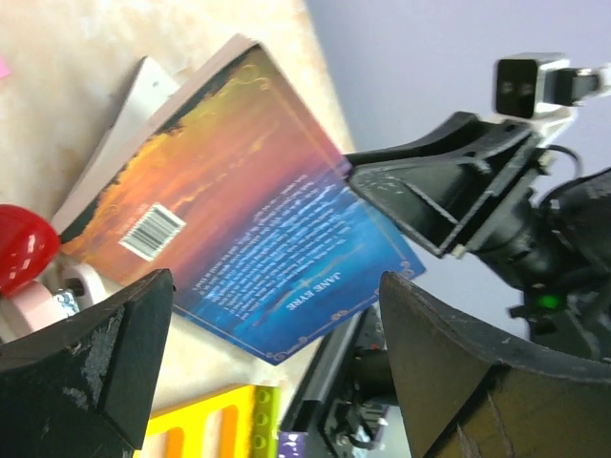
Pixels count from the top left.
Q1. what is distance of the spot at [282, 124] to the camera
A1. 23 centimeters

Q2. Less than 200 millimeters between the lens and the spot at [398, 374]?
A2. yes

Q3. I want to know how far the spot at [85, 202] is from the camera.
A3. 20 centimeters

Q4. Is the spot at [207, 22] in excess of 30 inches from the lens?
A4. no

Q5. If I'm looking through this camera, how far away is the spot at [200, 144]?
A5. 22 centimeters

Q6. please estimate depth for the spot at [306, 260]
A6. 29 centimeters

